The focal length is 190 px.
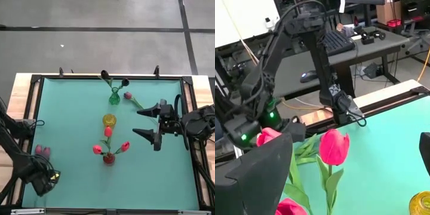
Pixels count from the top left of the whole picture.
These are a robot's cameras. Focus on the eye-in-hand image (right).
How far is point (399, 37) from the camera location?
1040 millimetres

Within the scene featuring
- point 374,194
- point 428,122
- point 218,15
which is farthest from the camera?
point 218,15

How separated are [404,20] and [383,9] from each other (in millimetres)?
274

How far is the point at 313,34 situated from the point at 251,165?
51.7 cm

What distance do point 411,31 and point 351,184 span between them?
10.791 ft

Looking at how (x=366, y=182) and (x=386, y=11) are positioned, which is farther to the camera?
(x=386, y=11)

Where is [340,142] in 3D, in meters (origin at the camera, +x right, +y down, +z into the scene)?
(0.021, 0.040, 0.222)

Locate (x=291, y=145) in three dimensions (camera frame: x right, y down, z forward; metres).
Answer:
(-0.016, 0.020, 0.106)

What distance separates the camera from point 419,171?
50.2cm

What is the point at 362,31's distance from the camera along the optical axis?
122.1cm

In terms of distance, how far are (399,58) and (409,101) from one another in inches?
106.38

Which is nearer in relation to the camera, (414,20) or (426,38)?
(414,20)

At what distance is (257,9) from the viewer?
277.4cm

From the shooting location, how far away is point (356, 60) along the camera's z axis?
0.982 meters

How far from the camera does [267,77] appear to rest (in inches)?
18.42

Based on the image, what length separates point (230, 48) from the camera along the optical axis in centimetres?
311.0

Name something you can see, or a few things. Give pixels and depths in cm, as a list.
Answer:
- yellow vase (427,202): 34.3 cm

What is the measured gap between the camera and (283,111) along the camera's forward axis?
252.9 centimetres
